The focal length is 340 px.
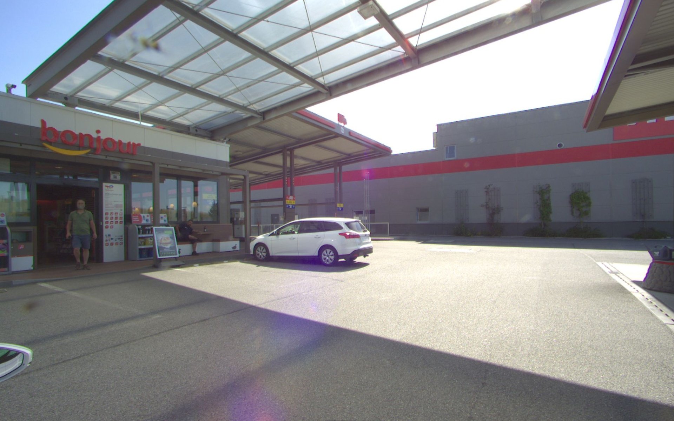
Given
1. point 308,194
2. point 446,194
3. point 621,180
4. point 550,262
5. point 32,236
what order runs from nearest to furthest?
point 32,236
point 550,262
point 621,180
point 446,194
point 308,194

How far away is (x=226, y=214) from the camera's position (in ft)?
47.9

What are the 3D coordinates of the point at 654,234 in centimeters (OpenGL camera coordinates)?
(1998, -103, -2172)

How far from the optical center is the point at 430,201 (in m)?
29.6

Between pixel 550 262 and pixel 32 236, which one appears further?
pixel 550 262

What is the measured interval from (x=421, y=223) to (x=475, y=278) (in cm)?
2159

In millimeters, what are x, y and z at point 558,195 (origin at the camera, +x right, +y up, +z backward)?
(15846, 1497, -24706)

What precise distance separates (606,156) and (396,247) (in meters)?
16.9

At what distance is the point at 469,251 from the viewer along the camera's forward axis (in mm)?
15527

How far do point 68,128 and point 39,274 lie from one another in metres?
4.08

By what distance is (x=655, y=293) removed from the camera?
7092mm

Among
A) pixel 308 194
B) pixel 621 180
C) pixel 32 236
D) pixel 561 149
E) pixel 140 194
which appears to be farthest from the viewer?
pixel 308 194

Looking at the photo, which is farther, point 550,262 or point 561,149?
point 561,149

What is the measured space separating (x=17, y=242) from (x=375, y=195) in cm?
2652

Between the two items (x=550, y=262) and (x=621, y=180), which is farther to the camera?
(x=621, y=180)

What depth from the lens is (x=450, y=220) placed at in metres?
28.6

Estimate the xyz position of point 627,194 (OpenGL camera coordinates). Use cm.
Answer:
(1913, 142, -2270)

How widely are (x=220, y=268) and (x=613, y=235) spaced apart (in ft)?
83.4

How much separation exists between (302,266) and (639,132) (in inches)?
973

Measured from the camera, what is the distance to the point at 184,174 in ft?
42.5

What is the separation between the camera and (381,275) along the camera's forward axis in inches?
360

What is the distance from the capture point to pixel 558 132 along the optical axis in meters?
24.7

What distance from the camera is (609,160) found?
23.2 metres
